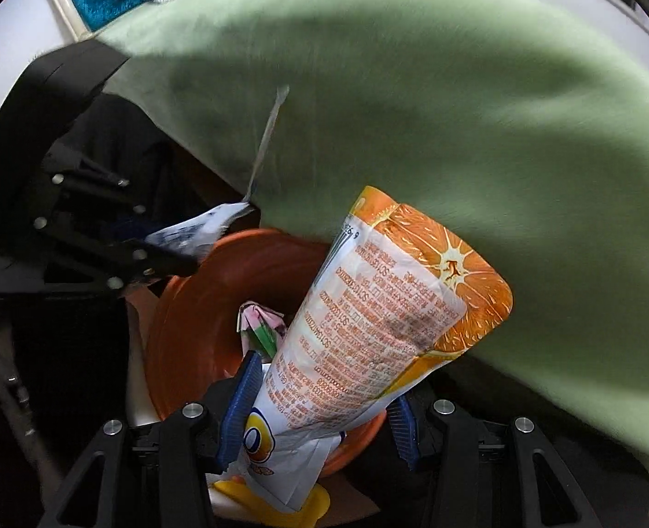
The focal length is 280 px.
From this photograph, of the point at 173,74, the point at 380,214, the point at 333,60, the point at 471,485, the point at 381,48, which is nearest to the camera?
the point at 471,485

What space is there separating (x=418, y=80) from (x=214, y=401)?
13.9cm

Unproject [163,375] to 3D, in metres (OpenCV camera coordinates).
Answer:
(-0.154, 0.104, 0.224)

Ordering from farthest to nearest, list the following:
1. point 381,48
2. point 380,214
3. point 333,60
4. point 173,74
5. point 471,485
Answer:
point 173,74, point 333,60, point 381,48, point 380,214, point 471,485

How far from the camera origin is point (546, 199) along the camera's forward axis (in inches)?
3.18

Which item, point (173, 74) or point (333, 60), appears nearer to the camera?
point (333, 60)

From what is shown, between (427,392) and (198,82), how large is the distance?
0.290 m

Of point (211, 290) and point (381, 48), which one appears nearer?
point (381, 48)

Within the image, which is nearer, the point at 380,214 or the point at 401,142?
the point at 380,214

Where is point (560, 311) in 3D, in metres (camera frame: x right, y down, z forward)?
(0.111, 0.019, 0.098)

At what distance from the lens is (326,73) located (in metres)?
0.121

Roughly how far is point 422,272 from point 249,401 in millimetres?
71

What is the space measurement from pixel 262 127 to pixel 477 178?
16.0 cm

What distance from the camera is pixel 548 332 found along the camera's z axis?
10.8cm

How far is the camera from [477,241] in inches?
4.57

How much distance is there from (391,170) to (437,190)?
2.7cm

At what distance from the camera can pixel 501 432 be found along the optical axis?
0.062 meters

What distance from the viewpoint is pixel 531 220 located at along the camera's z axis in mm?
90

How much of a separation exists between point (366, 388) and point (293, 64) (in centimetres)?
16.0

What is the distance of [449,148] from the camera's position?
10.3cm

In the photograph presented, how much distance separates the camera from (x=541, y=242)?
0.300ft

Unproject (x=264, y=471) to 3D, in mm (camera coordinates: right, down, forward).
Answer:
(-23, 78, 85)

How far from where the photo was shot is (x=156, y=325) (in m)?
0.223
